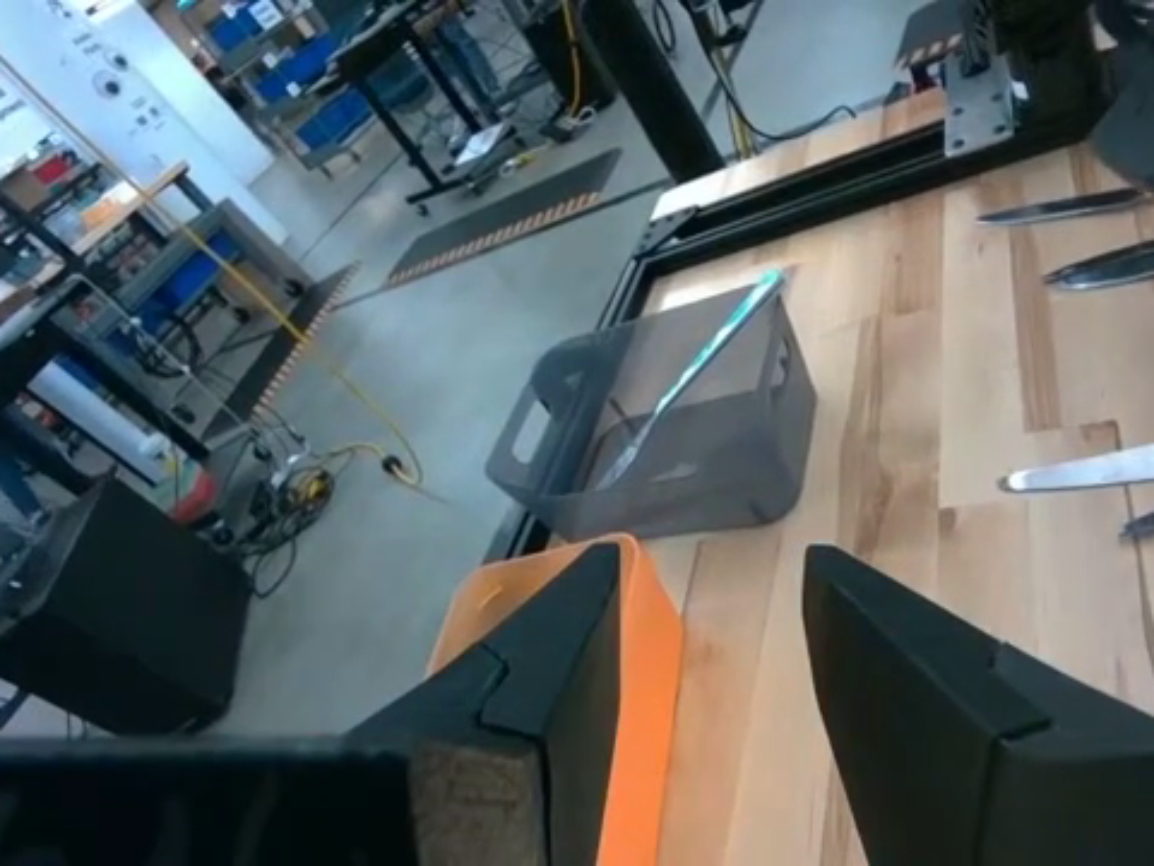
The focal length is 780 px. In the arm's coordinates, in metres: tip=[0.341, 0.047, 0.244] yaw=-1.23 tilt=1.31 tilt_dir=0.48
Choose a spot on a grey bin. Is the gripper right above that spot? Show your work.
Grey bin: at (715, 477)
Going straight down, the gripper lands: below the image
Error right in the image ≈ -0.072 m
Error up in the image ≈ 0.271 m
Image right, in the arm's axes = (cos(yaw), sin(yaw)) = (cos(-1.23), sin(-1.23)) = (0.334, -0.942)
Image up, in the arm's axes = (-sin(yaw), cos(yaw)) = (0.942, 0.334)
Move = error right × image right + error up × image up = -0.072 × (0.334, -0.942) + 0.271 × (0.942, 0.334) = (0.231, 0.158) m
Target = tip + move = (0.341, 0.047) + (0.231, 0.158) = (0.572, 0.205) m
Length of the move = √(0.231² + 0.158²) = 0.280 m
Lined up (within 0.02 m)? 0.280 ≥ 0.02, so no
